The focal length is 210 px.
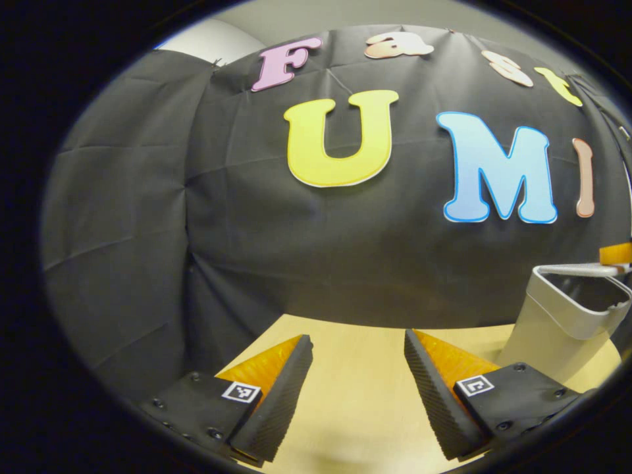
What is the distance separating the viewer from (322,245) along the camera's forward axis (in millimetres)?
591

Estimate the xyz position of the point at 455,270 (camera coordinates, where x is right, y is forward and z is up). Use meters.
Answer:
(0.352, 0.446, -0.096)

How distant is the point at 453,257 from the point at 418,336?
0.427 metres

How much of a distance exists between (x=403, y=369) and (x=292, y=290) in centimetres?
43.8

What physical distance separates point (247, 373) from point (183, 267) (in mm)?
899

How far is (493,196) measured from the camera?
36.2 cm

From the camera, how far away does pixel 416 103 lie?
429 millimetres

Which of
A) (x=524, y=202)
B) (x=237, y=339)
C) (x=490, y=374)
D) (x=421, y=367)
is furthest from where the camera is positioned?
(x=237, y=339)

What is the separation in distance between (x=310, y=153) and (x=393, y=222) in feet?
1.067

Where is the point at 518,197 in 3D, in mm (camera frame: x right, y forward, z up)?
(484, 326, 121)

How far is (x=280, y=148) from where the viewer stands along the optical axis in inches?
24.15

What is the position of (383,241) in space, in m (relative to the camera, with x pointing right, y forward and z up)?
(0.174, 0.523, -0.014)

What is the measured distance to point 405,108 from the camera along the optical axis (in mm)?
449

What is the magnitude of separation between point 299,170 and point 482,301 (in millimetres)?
677

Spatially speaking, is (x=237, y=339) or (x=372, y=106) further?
(x=237, y=339)

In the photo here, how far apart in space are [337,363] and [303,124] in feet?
2.550

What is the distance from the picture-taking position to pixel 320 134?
552 mm

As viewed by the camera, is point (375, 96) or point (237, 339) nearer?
point (375, 96)

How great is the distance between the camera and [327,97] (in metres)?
0.541

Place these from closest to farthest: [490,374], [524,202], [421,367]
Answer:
1. [490,374]
2. [421,367]
3. [524,202]

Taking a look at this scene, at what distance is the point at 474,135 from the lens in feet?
1.178

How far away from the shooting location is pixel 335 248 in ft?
1.897

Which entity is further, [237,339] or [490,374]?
[237,339]
